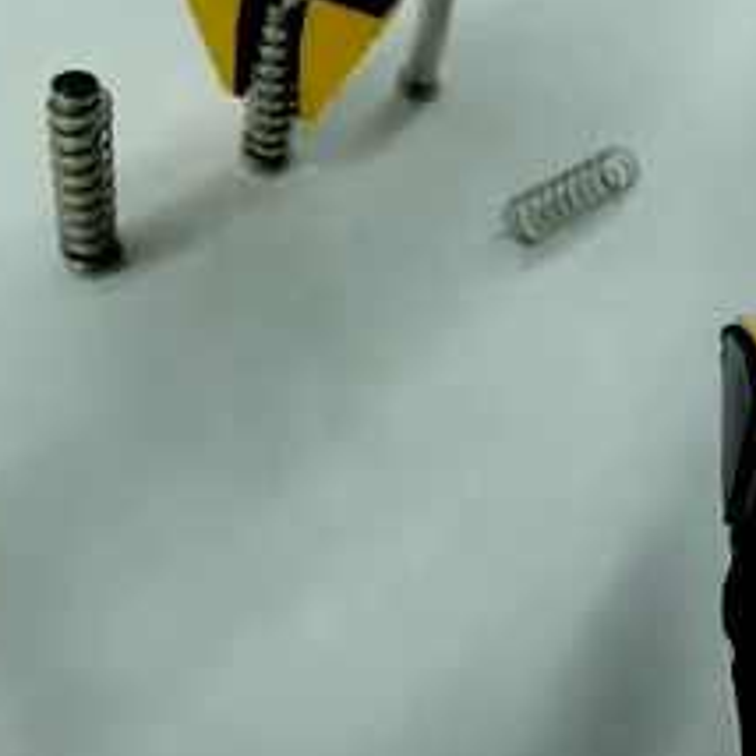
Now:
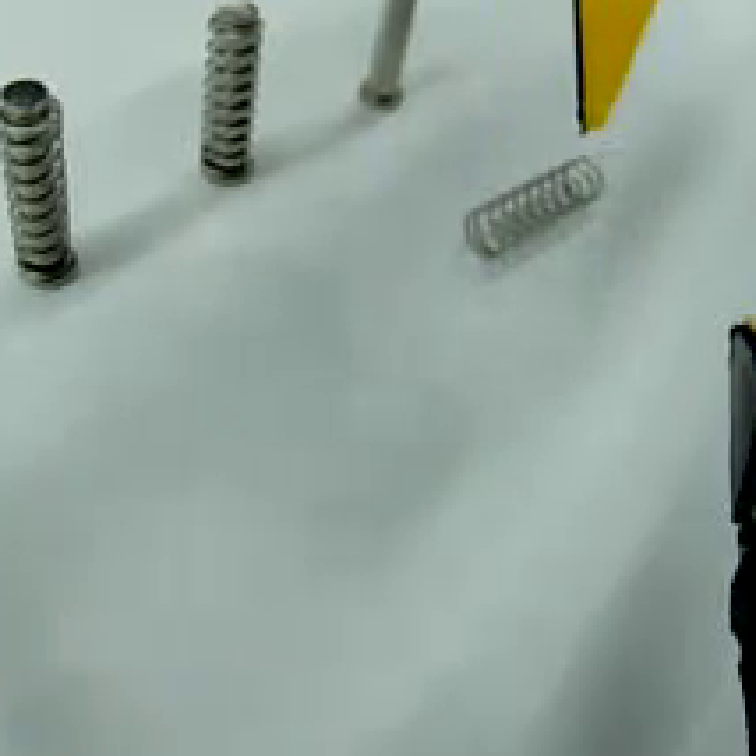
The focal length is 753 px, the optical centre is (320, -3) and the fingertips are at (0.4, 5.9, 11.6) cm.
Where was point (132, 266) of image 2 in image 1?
[173, 256]
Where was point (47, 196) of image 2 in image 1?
[94, 186]
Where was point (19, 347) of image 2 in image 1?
[58, 338]
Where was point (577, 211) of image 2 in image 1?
[613, 201]
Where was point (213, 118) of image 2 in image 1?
[255, 108]
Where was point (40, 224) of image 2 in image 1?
[86, 214]
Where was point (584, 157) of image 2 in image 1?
[620, 146]
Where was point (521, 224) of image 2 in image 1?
[558, 213]
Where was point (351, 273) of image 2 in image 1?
[386, 264]
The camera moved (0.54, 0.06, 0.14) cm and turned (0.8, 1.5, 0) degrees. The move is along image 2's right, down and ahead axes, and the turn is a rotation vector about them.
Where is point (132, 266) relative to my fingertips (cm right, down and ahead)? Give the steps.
In image 1: (173, 256)
Lens distortion: too large to triangulate
Estimated depth ~ 19.4 cm
Right of the camera ~ -5.2 cm
Down from the camera ~ 7.5 cm
Offset = (right, down, depth) - fingertips = (-5.2, 7.5, 19.4) - (0.4, 5.9, 11.6) = (-5.6, 1.6, 7.8) cm
Between the fingers? no
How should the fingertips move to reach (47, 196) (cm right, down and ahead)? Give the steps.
In image 1: (94, 186)
Lens distortion: too large to triangulate
Estimated depth ~ 17.2 cm
Right of the camera ~ -6.7 cm
Down from the camera ~ 4.9 cm
Offset = (right, down, depth) - fingertips = (-6.7, 4.9, 17.2) - (0.4, 5.9, 11.6) = (-7.1, -1.0, 5.6) cm
Between the fingers? no
